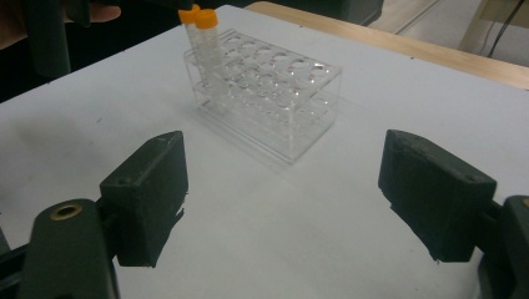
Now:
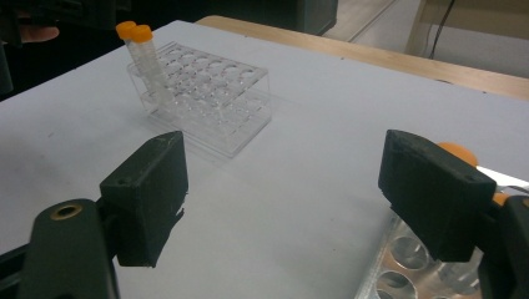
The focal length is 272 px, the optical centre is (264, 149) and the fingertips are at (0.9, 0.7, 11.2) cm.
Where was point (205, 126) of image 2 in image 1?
[264, 126]
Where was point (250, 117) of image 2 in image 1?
[315, 120]
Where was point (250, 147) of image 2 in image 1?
[311, 153]
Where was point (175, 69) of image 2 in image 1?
[235, 59]
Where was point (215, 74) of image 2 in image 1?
[281, 69]
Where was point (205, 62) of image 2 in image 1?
[268, 55]
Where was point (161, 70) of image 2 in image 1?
[221, 60]
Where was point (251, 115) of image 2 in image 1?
[316, 118]
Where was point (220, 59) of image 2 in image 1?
[285, 51]
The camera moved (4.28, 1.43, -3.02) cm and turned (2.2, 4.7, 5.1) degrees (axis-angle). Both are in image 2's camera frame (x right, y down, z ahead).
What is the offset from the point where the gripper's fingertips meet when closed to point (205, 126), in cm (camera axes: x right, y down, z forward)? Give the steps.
Same point in image 1: (264, 126)
Lens distortion: small
With the camera's turn undone = (264, 126) rotated by (-2.2, -4.7, -5.1) degrees = (240, 138)
Parallax in x = 240 - 205 = 35 px
Pixels from centre = 240 - 264 = -24 px
Depth = (focal length * move right - pixels from centre * move ahead) / parallax = (272 * 4.28 - (-24) * (-3.02)) / 35 = (1164.16 - 72.48) / 35 = 1091.68 / 35 = 31.2 cm
Right of the camera = (x - centre x) * depth / focal length = (205 - 264) * 31.2 / 272 = -6.8 cm
Down from the camera = (y - centre y) * depth / focal length = (126 - 149) * 31.2 / 272 = -2.6 cm
From the fingertips = (right, down, depth) - fingertips = (-6.8, -2.6, 31.2) - (0.9, 0.7, 11.2) = (-7.7, -3.3, 20.0) cm
Between the fingers? no
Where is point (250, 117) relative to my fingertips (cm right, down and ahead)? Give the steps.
Same point in image 1: (315, 120)
Lens distortion: small
With the camera's turn undone = (315, 120) rotated by (-2.2, -4.7, -5.1) degrees = (290, 127)
Parallax in x = 290 - 250 = 40 px
Pixels from centre = 290 - 264 = 26 px
Depth = (focal length * move right - pixels from centre * move ahead) / parallax = (272 * 4.28 - 26 * (-3.02)) / 40 = (1164.16 - (-78.52)) / 40 = 1242.68 / 40 = 31.1 cm
Right of the camera = (x - centre x) * depth / focal length = (250 - 264) * 31.1 / 272 = -1.6 cm
Down from the camera = (y - centre y) * depth / focal length = (117 - 149) * 31.1 / 272 = -3.7 cm
From the fingertips = (right, down, depth) - fingertips = (-1.6, -3.7, 31.1) - (0.9, 0.7, 11.2) = (-2.5, -4.4, 19.9) cm
Between the fingers? no
